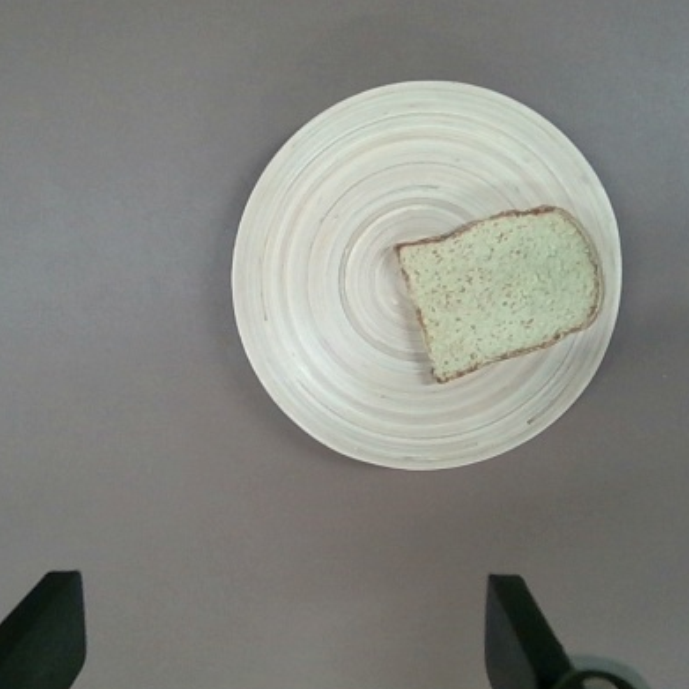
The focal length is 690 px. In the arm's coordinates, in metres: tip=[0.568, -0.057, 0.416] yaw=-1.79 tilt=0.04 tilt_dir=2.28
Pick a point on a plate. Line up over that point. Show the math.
Plate: pixel (323, 316)
Where the gripper would land: (327, 373)
Offset right in the image: about -0.003 m
Offset up in the image: about 0.046 m
Image right, in the arm's axes = (cos(yaw), sin(yaw)) = (cos(-1.79), sin(-1.79)) = (-0.217, -0.976)
Image up, in the arm's axes = (-sin(yaw), cos(yaw)) = (0.976, -0.217)
Move = offset right * image right + offset up * image up = -0.003 * (-0.217, -0.976) + 0.046 * (0.976, -0.217) = (0.046, -0.007) m
New position = tip + move = (0.568, -0.057) + (0.046, -0.007) = (0.614, -0.064) m
Length of the move = sqrt(0.046^2 + (-0.007)^2) = 0.047 m
Lined up already (within 0.02 m)? 0.047 >= 0.02, so no
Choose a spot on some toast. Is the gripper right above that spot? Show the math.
Toast: pixel (503, 291)
Where the gripper would land: (327, 373)
Offset right in the image: about 0.139 m
Offset up in the image: about 0.064 m
Image right, in the arm's axes = (cos(yaw), sin(yaw)) = (cos(-1.79), sin(-1.79)) = (-0.217, -0.976)
Image up, in the arm's axes = (-sin(yaw), cos(yaw)) = (0.976, -0.217)
Move = offset right * image right + offset up * image up = 0.139 * (-0.217, -0.976) + 0.064 * (0.976, -0.217) = (0.032, -0.150) m
New position = tip + move = (0.568, -0.057) + (0.032, -0.150) = (0.600, -0.207) m
Length of the move = sqrt(0.032^2 + (-0.150)^2) = 0.153 m
Lined up (within 0.02 m)? 0.153 >= 0.02, so no
